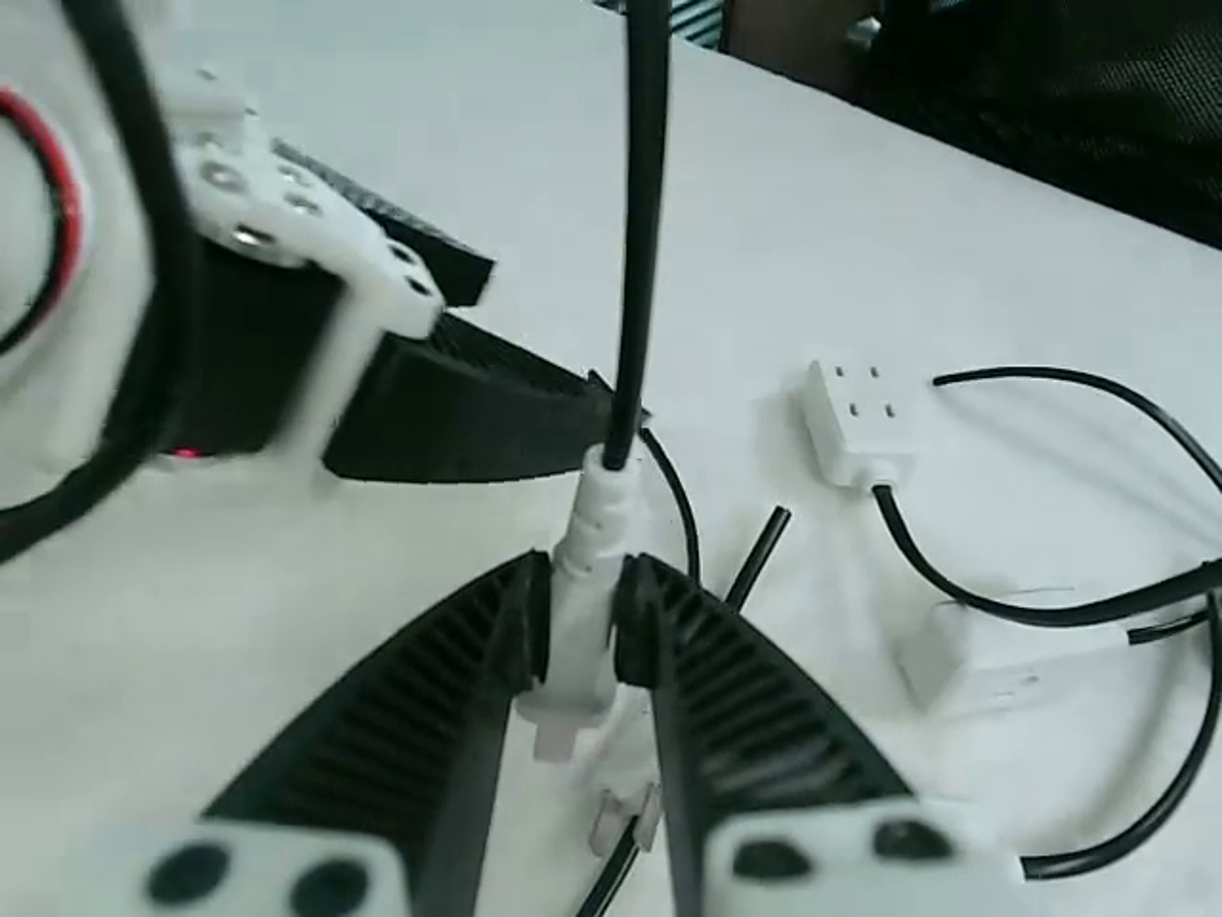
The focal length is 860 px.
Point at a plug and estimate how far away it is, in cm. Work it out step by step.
Pixel: (854, 409)
Opposite edges: (809, 428), (910, 419)
Apparent size = √((910 - 809)² + (428 - 419)²) = 101 px
True size ≈ 3.2 cm
Distance = focal length · true size / apparent size = 860 · 3.2 / 101 = 27.2 cm
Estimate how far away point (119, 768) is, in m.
0.216
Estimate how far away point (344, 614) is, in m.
0.247
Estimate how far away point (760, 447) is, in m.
0.297
